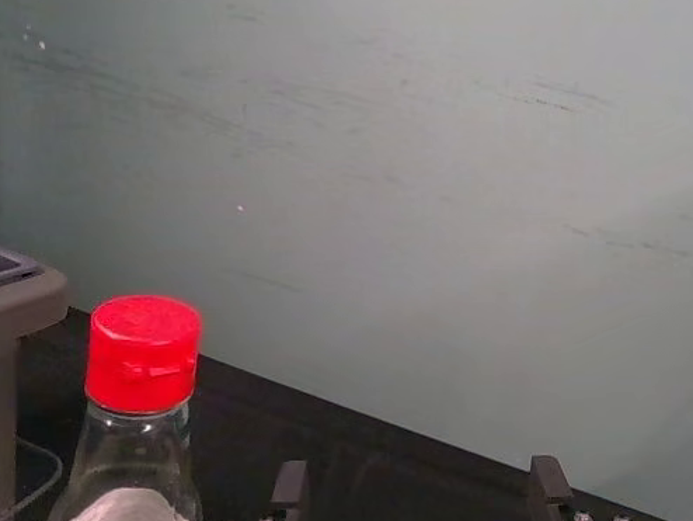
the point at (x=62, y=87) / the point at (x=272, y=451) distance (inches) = 24.9
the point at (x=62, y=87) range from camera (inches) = 30.3
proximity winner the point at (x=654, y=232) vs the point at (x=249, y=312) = point at (x=654, y=232)
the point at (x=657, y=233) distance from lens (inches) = 23.6
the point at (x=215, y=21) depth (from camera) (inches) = 27.0
